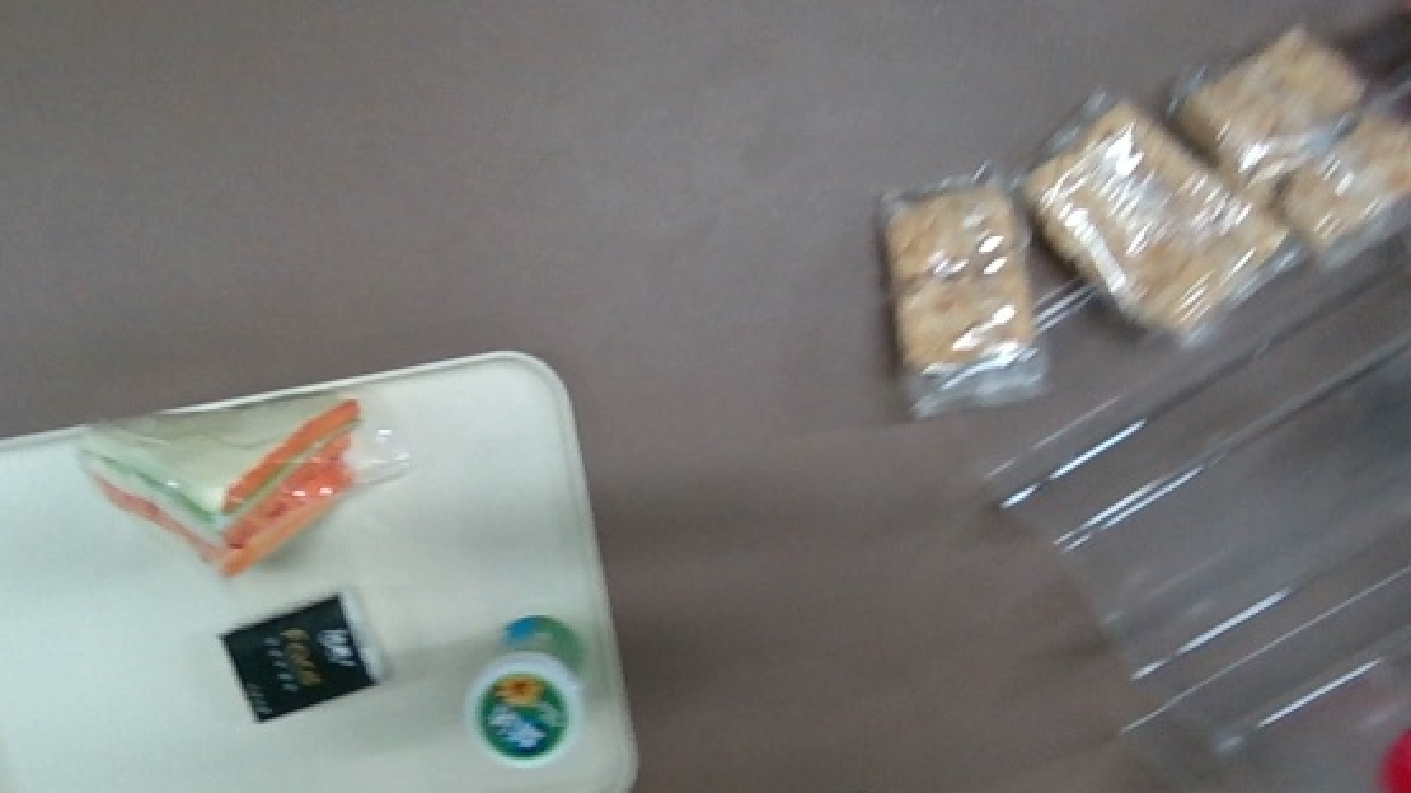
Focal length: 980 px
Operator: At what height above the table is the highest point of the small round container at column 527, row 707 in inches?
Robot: approx. 3.4 inches
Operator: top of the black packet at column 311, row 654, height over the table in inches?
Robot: approx. 1.1 inches
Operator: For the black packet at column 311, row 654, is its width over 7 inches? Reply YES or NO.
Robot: NO
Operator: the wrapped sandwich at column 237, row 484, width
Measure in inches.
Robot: approx. 4.7 inches
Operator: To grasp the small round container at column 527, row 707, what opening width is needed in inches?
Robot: approx. 2.1 inches
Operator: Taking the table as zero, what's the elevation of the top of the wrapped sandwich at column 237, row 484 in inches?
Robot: approx. 4.2 inches
